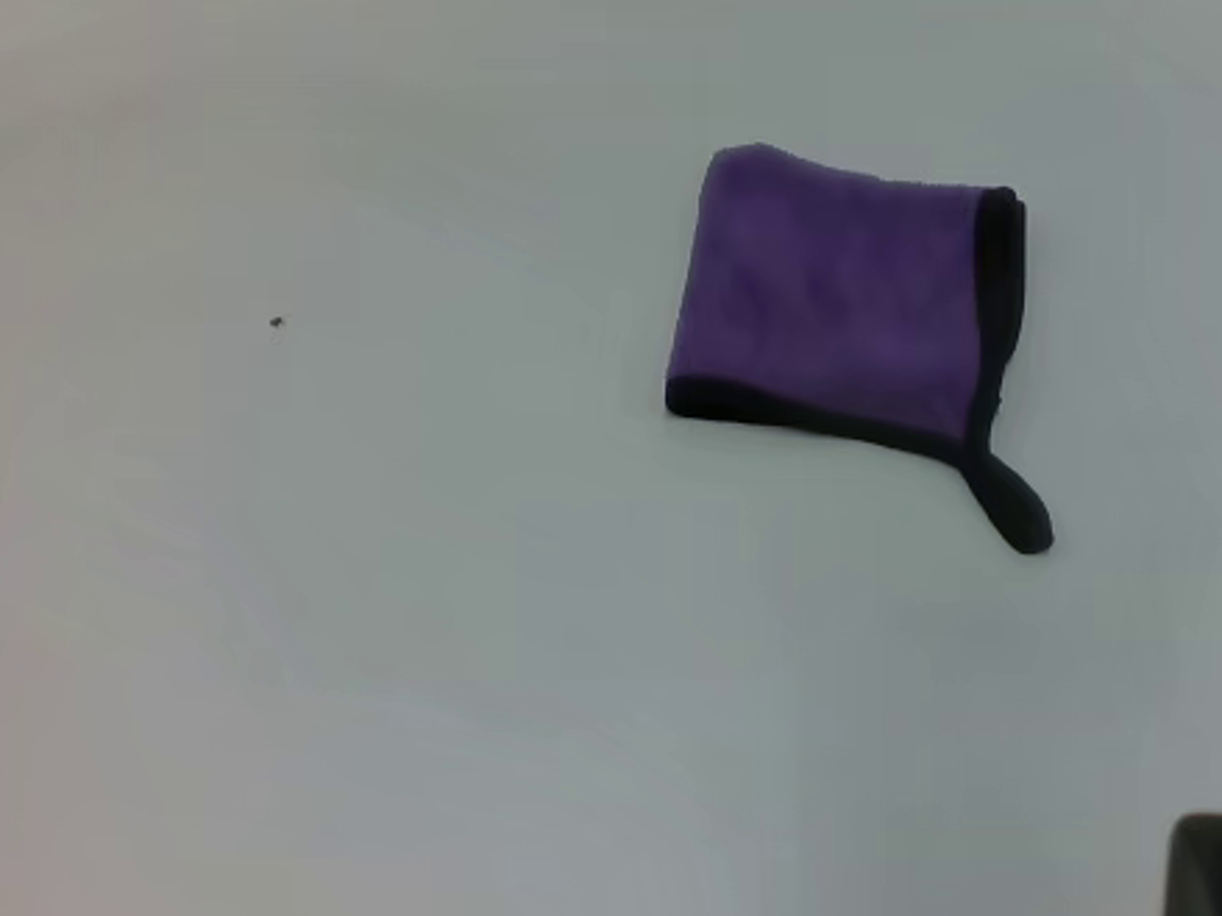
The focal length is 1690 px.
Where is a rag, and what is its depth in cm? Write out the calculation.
Position in the image: (847, 302)
Edge pixels: (680, 311), (1006, 369)
Apparent size = √((1006 − 680)² + (369 − 311)²) = 331 px
Actual size ≈ 11.2 cm
Depth = focal length × actual size / apparent size = 1690 × 11.2 / 331 = 57.2 cm
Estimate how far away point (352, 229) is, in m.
0.616
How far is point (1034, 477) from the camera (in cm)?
55.9
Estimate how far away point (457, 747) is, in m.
0.501
